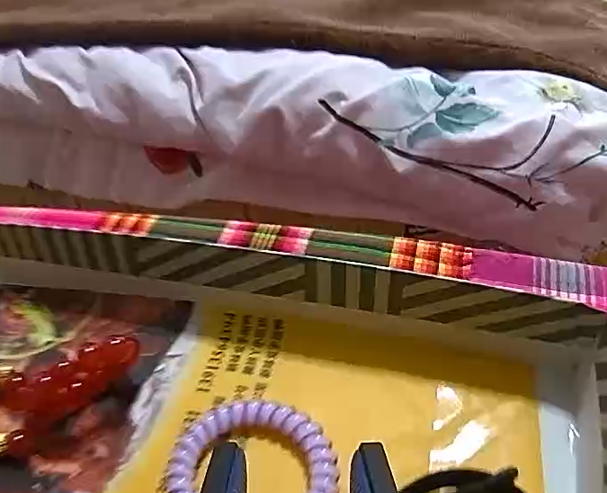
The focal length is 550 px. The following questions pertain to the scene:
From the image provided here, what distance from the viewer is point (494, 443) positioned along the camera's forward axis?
16.8cm

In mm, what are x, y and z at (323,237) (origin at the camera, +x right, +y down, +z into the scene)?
(9, -4, 240)

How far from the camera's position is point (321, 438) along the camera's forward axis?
0.543 ft

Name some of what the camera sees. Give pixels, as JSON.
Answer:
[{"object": "purple coil", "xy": [254, 475]}]

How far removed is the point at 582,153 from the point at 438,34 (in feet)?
0.651

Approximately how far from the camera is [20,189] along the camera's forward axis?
0.609 metres

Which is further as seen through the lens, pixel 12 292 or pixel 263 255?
pixel 12 292

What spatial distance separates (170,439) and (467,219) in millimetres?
324

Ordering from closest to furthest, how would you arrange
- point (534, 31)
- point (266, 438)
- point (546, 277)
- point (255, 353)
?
1. point (266, 438)
2. point (255, 353)
3. point (546, 277)
4. point (534, 31)

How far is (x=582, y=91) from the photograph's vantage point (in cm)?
43.1

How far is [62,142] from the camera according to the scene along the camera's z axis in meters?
0.565

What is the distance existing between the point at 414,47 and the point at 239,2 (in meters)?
0.212

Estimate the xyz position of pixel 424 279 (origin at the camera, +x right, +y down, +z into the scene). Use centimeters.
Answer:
(4.0, 1.0, 18.1)

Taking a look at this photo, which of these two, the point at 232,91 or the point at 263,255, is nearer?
the point at 263,255

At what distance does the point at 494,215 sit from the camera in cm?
42.3

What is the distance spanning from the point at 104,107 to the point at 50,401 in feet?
1.328

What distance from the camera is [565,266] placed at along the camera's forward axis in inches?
8.89

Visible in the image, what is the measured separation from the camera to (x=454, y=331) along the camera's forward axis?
18.7 cm
